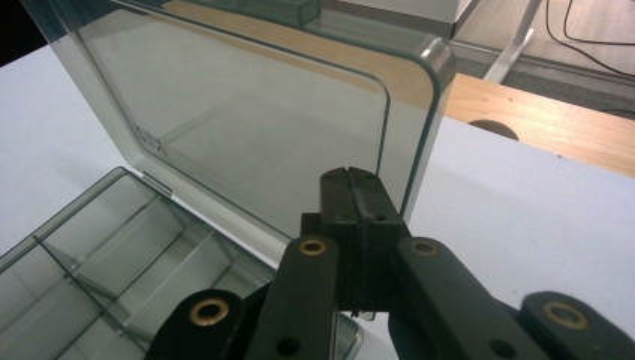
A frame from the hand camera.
From the camera, how far is point (47, 59)?
a) 41.3 cm
b) 67.5 cm
=> a
Give the depth of point (231, 248) relative to the camera.
a) 4.9 cm
b) 8.0 cm
c) 20.7 cm
d) 12.8 cm
=> c
how far apart point (180, 255) and point (617, 158)
a) 36.4 cm
b) 20.3 cm
=> a
Along the viewing direction, how far away is point (617, 158)?
a) 19.8 cm
b) 27.7 cm
c) 38.9 cm
d) 14.1 cm
=> b
How far does the camera sit from point (15, 249)?
a) 19.2 cm
b) 40.8 cm
c) 9.1 cm
d) 4.3 cm
=> a
Give me the depth of point (409, 336).
a) 14.4 cm
b) 31.0 cm
c) 6.7 cm
d) 3.1 cm
=> c
Would you say point (607, 225) lies more than 11 cm from where the camera is?
a) Yes
b) No
=> a
Report the depth value at point (180, 255).
a) 13.2 cm
b) 22.7 cm
=> b
